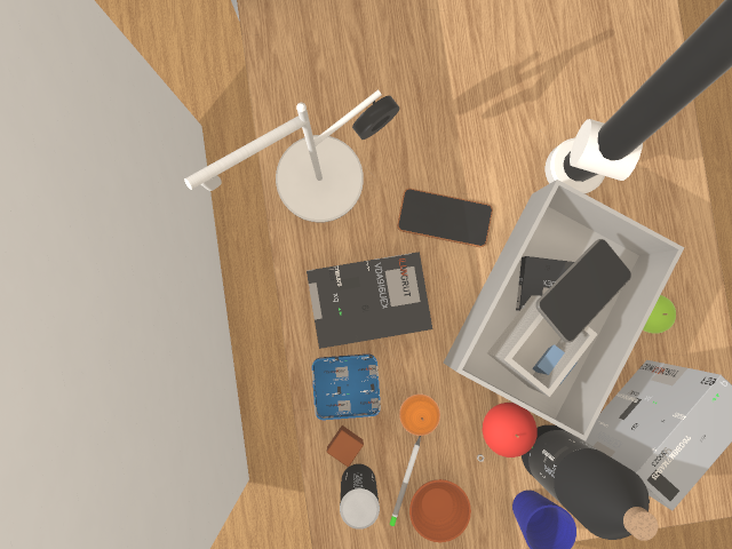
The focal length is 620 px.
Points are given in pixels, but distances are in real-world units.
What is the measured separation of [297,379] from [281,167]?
1.073 feet

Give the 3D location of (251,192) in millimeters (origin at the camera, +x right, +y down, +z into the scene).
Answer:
(-308, -219, 1664)

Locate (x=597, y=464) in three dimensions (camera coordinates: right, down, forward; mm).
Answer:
(275, 226, 738)

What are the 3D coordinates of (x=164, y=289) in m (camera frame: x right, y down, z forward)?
(-0.364, 0.028, 1.119)

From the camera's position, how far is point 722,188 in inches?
66.76

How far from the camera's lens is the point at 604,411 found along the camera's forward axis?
960 millimetres

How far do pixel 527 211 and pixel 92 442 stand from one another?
675 mm

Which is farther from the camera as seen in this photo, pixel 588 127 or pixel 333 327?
pixel 333 327

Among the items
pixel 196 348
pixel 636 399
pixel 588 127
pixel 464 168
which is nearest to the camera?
pixel 588 127

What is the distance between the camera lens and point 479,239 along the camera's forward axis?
96.5 cm

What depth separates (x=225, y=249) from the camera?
1656 millimetres

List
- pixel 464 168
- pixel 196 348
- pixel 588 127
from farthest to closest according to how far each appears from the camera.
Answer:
pixel 196 348 → pixel 464 168 → pixel 588 127

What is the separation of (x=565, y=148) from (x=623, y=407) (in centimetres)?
39.8

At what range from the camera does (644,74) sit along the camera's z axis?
991mm

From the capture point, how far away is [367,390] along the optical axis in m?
0.957

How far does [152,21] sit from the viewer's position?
167.6cm

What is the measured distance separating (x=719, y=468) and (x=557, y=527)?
0.949 feet

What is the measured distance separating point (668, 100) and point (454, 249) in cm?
38.3

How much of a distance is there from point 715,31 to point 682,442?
480 mm

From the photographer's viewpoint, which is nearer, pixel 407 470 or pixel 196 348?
pixel 407 470

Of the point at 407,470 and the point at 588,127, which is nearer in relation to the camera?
the point at 588,127

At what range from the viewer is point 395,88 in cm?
98.0

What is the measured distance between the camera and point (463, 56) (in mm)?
985
